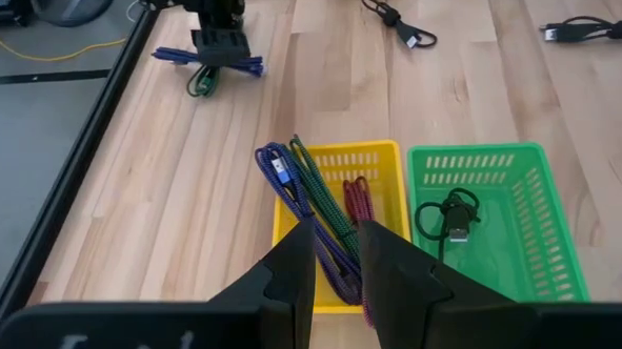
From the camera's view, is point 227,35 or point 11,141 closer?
point 227,35

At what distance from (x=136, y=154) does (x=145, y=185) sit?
5.6 cm

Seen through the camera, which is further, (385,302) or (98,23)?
(98,23)

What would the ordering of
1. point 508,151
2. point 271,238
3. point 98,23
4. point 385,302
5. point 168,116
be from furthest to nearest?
1. point 98,23
2. point 168,116
3. point 271,238
4. point 508,151
5. point 385,302

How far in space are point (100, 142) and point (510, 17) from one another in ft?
1.892

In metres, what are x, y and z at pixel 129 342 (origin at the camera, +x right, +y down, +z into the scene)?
(-0.019, 0.018, 0.036)

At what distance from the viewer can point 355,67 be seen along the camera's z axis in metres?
0.452

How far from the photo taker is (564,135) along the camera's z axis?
1.167 ft

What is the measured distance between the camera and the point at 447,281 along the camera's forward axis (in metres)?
0.066

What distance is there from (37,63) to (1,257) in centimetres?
131.4

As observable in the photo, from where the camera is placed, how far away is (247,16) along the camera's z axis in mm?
545

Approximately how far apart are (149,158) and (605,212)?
49.5cm

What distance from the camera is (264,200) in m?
0.375

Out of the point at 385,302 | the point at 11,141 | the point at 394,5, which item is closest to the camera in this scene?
the point at 385,302

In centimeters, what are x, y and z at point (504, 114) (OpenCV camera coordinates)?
(21.6, -6.7, 38.0)

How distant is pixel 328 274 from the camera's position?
29.7 cm

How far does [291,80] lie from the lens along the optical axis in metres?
0.459

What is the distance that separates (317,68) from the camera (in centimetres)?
46.2

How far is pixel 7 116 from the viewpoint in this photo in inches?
75.05

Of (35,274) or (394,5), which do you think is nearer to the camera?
(35,274)

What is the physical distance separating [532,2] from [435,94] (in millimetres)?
207

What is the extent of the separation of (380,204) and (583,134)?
0.741 feet

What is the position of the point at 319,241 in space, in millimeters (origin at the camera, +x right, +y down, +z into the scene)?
(7, 57, 293)
